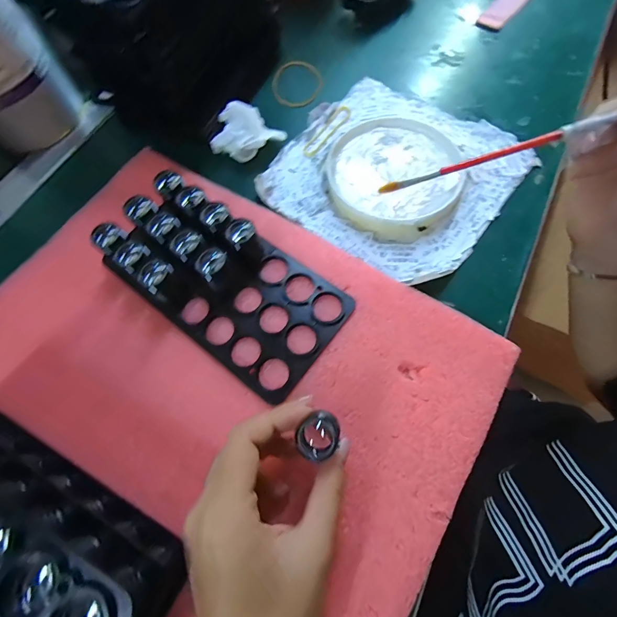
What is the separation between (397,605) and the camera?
186 millimetres

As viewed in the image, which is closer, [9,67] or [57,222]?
[9,67]

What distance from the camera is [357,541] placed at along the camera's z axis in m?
0.197

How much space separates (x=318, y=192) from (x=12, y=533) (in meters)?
0.294

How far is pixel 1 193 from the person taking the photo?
0.337m

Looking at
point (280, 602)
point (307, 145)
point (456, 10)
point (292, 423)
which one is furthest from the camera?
point (456, 10)

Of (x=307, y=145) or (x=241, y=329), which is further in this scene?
(x=307, y=145)

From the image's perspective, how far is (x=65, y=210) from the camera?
381 mm

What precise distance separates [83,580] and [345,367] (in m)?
0.172

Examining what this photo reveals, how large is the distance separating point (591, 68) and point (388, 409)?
42.3 cm

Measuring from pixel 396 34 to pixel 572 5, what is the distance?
205mm

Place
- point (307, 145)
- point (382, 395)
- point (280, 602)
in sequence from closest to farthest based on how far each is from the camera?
point (280, 602) < point (382, 395) < point (307, 145)

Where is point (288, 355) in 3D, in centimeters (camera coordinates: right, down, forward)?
(-1.5, 3.5, 24.1)

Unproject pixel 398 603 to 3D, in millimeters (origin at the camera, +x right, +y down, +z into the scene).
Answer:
(51, 167, 187)

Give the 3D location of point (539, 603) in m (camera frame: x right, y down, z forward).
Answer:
(0.149, 0.191, 0.213)

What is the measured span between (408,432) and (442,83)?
1.190 feet

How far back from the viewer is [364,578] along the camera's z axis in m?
0.192

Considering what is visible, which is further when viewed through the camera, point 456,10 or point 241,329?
point 456,10

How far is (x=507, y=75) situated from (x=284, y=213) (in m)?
0.299

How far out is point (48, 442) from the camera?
8.76 inches

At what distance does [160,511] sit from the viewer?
0.205m

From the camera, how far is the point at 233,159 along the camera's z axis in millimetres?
323

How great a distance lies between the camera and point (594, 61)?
352mm
